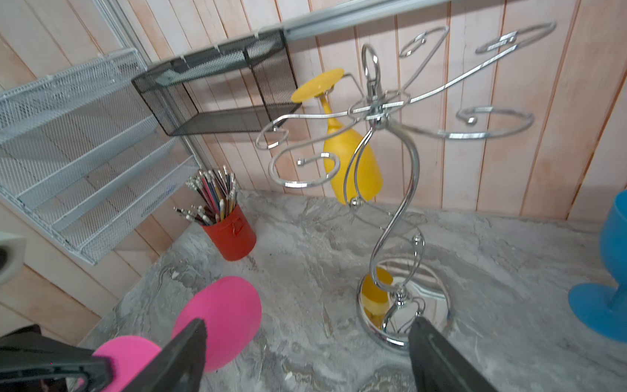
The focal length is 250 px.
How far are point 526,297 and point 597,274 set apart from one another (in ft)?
0.34

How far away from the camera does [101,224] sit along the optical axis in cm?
53.8

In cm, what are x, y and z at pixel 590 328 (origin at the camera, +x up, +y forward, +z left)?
(-15.9, 33.6, -35.6)

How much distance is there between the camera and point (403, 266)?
45.2 cm

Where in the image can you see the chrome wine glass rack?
(396, 186)

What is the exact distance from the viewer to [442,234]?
1.612 ft

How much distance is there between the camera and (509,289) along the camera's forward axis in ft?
1.28

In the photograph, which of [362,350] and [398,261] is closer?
[362,350]

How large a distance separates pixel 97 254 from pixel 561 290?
2.680ft

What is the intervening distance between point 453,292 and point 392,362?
0.14 metres

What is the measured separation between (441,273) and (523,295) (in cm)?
10.8

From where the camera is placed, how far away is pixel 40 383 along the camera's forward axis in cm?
16.1

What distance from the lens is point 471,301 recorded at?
15.46 inches

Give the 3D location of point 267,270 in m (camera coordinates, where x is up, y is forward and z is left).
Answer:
(-0.150, 0.542, 0.102)

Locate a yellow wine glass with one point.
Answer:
(369, 174)

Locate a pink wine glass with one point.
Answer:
[222, 318]

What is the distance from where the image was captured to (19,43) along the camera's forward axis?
1.534 ft

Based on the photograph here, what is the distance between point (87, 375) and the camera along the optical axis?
159 mm

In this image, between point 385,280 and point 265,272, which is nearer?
point 385,280

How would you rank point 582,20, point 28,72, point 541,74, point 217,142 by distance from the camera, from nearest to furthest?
point 582,20 → point 541,74 → point 28,72 → point 217,142
